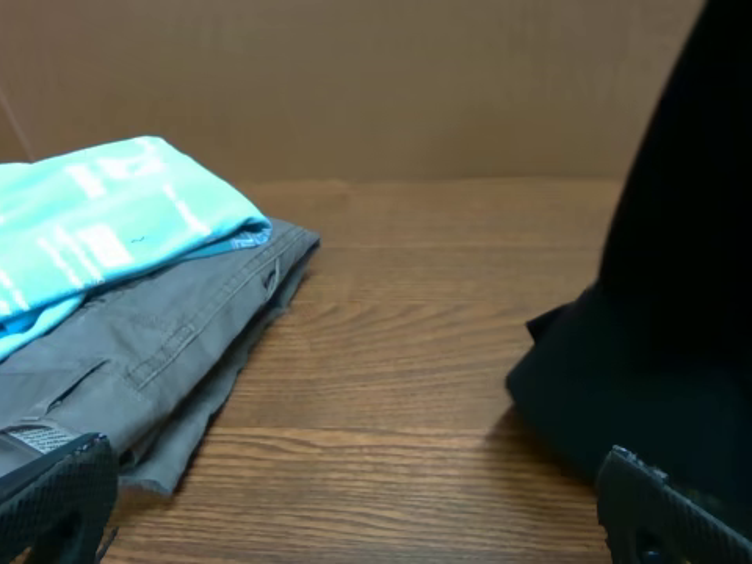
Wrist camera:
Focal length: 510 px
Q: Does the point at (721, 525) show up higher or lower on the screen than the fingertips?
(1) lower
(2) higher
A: (1)
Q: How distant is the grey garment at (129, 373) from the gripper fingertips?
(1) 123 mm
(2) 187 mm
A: (2)
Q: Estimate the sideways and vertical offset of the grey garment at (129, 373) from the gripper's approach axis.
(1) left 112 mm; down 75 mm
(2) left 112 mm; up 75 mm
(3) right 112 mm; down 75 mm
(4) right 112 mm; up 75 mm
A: (1)
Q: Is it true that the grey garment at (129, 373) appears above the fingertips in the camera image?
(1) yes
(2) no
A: (1)
